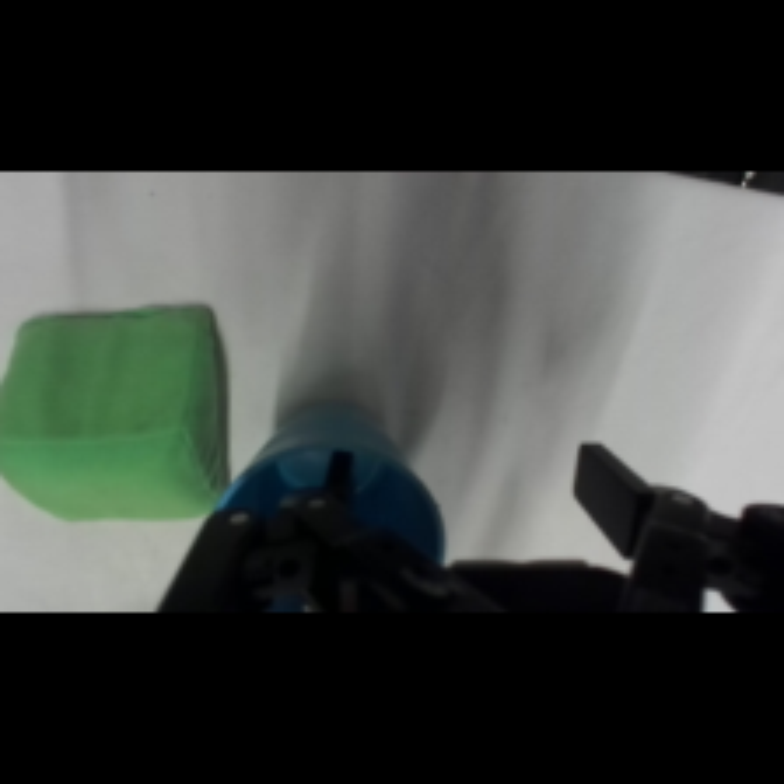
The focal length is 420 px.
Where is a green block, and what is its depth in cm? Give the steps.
Position in the image: (117, 414)
Edge pixels: (113, 316), (113, 516)
Size in pixels = 516 - 316 = 200 px
Physical size ≈ 8.6 cm
Depth = focal length · physical size / size in pixels = 420 · 8.6 / 200 = 18.1 cm
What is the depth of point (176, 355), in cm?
17.9
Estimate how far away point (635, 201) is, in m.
0.197
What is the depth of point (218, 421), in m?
0.199
